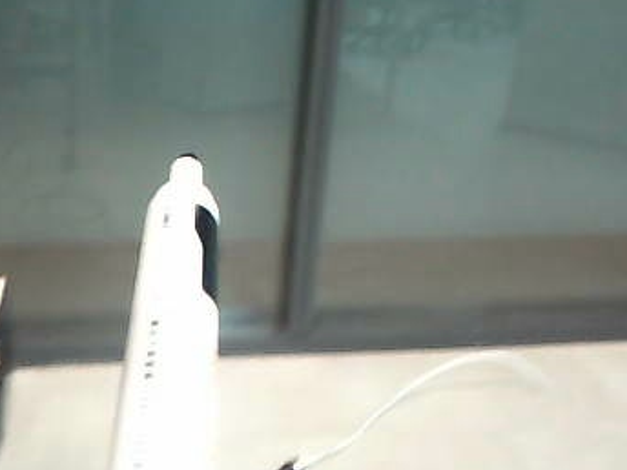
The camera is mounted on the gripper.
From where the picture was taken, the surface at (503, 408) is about 185cm away.
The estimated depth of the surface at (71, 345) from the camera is 173cm.
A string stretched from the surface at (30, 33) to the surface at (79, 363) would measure 71cm.
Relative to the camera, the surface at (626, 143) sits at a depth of 186cm.
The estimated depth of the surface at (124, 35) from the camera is 149cm.
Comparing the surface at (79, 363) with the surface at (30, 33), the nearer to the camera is the surface at (30, 33).
